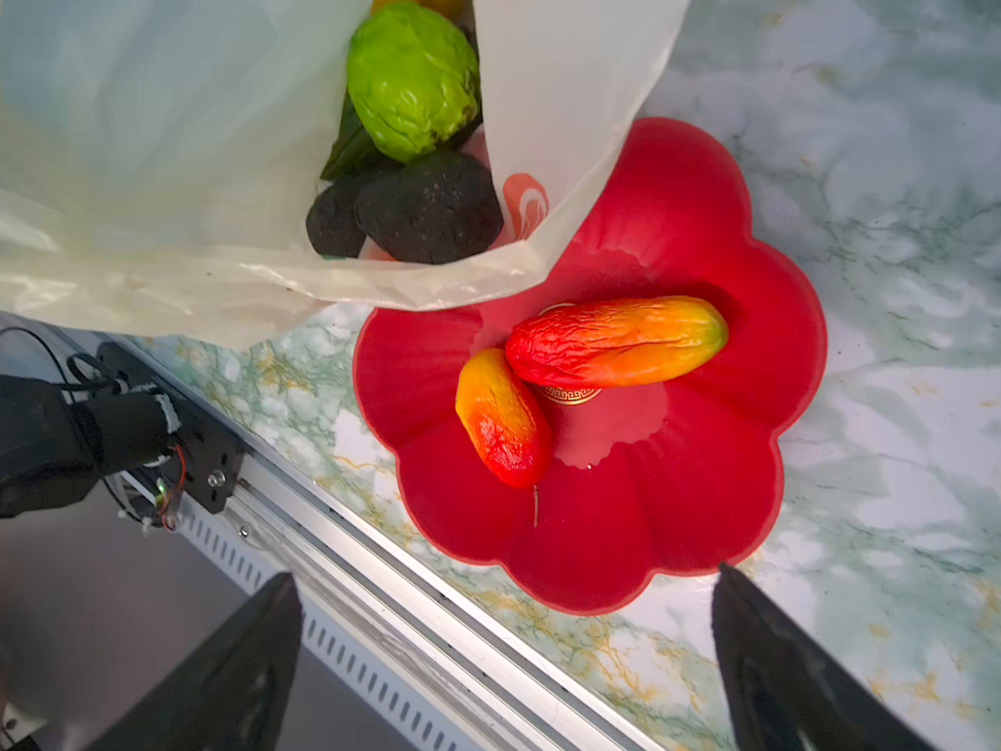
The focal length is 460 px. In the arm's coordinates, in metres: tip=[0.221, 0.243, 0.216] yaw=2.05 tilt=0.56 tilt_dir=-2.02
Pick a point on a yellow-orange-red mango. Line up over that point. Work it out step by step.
Yellow-orange-red mango: pixel (500, 416)
Spot straight below the gripper: (613, 408)
Gap right in the image ≈ -0.060 m
Gap up in the image ≈ 0.000 m
Image right, in the arm's axes = (cos(yaw), sin(yaw)) = (cos(2.05), sin(2.05)) = (-0.461, 0.887)
Image up, in the arm's axes = (-sin(yaw), cos(yaw)) = (-0.887, -0.461)
Move = gap right * image right + gap up * image up = -0.060 * (-0.461, 0.887) + 0.000 * (-0.887, -0.461) = (0.028, -0.053) m
Goal = tip + move = (0.221, 0.243) + (0.028, -0.053) = (0.249, 0.190) m
Length of the move = sqrt(0.028^2 + (-0.053)^2) = 0.060 m
Lined up before the move (within 0.02 m)? 0.060 >= 0.02, so no
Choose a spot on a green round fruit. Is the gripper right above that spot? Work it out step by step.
Green round fruit: pixel (413, 66)
Spot straight below the gripper: (613, 408)
Gap right in the image ≈ -0.086 m
Gap up in the image ≈ 0.169 m
Image right, in the arm's axes = (cos(yaw), sin(yaw)) = (cos(2.05), sin(2.05)) = (-0.461, 0.887)
Image up, in the arm's axes = (-sin(yaw), cos(yaw)) = (-0.887, -0.461)
Move = gap right * image right + gap up * image up = -0.086 * (-0.461, 0.887) + 0.169 * (-0.887, -0.461) = (-0.110, -0.154) m
Goal = tip + move = (0.221, 0.243) + (-0.110, -0.154) = (0.111, 0.089) m
Length of the move = sqrt((-0.110)^2 + (-0.154)^2) = 0.189 m
Lined up (within 0.02 m)? 0.189 >= 0.02, so no
